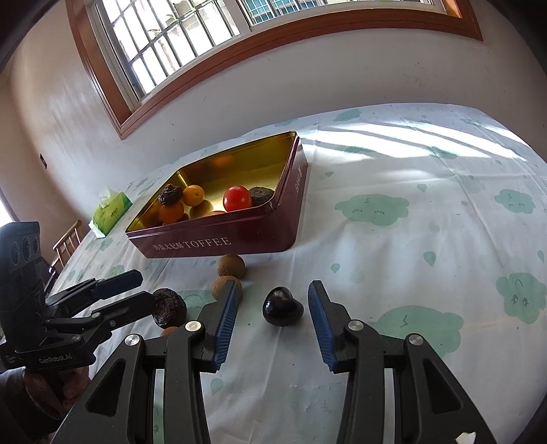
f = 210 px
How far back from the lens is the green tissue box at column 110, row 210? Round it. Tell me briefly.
Measured from the camera, the green tissue box at column 110, row 210 is 0.45 meters away.

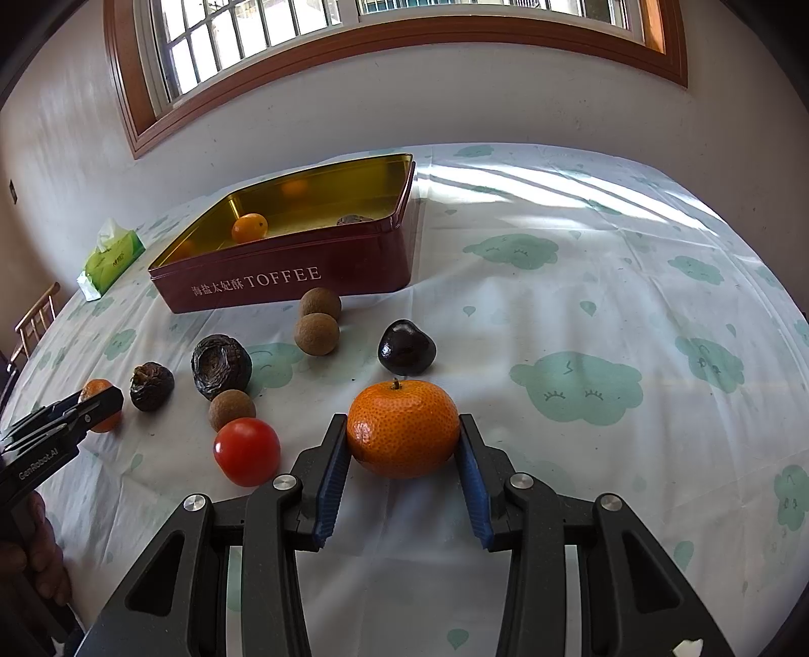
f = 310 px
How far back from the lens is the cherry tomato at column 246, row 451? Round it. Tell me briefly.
Measured from the camera, the cherry tomato at column 246, row 451 is 0.11 meters away.

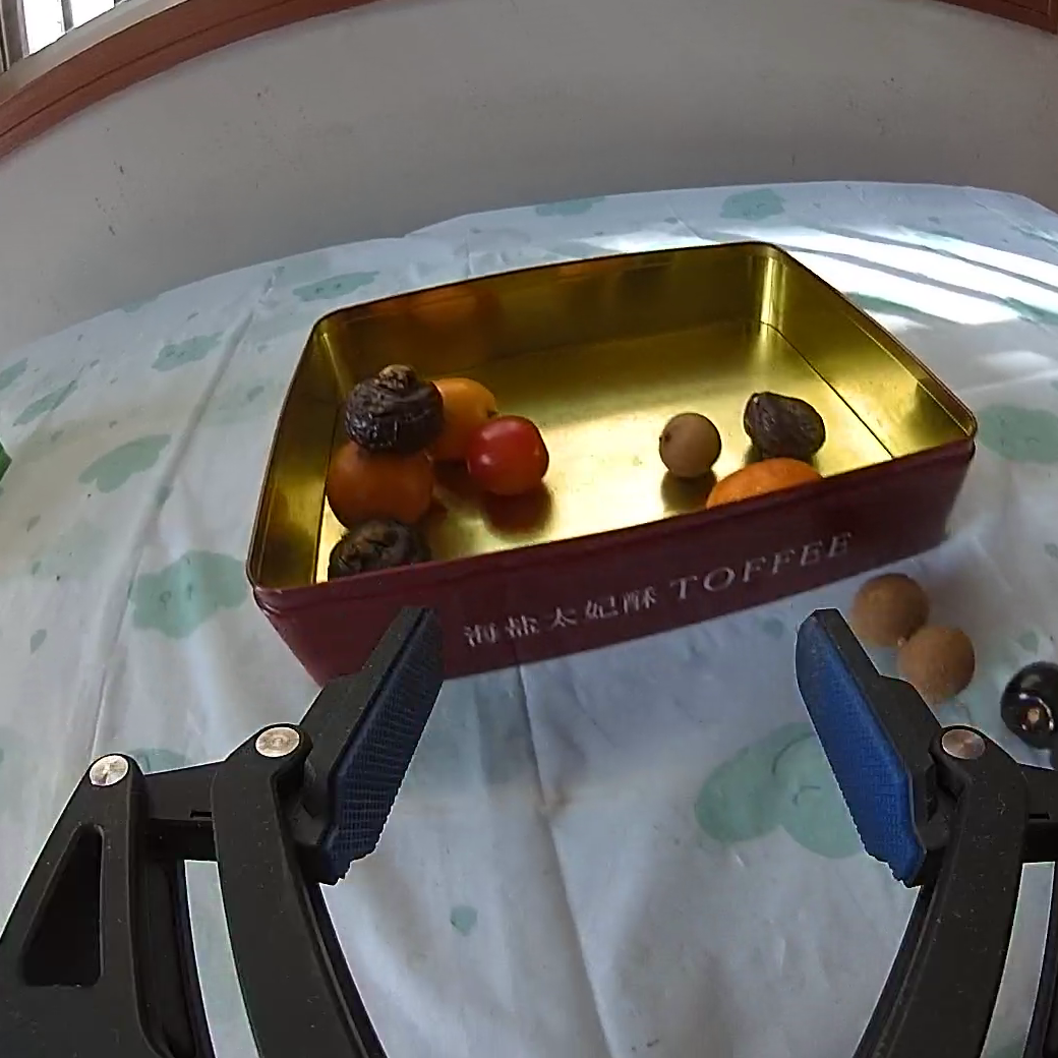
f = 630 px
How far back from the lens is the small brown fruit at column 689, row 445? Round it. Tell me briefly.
Measured from the camera, the small brown fruit at column 689, row 445 is 0.23 meters away.

